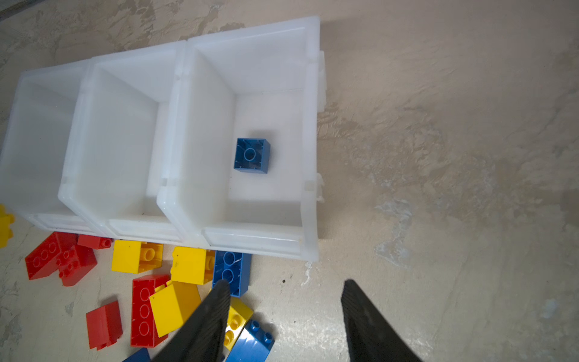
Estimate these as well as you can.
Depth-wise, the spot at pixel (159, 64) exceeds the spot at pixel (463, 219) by 3.1 cm.
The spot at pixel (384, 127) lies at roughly 20.8 cm from the camera.
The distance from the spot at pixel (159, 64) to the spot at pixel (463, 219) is 32.7 cm.
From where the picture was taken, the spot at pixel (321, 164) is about 21.9 cm away.
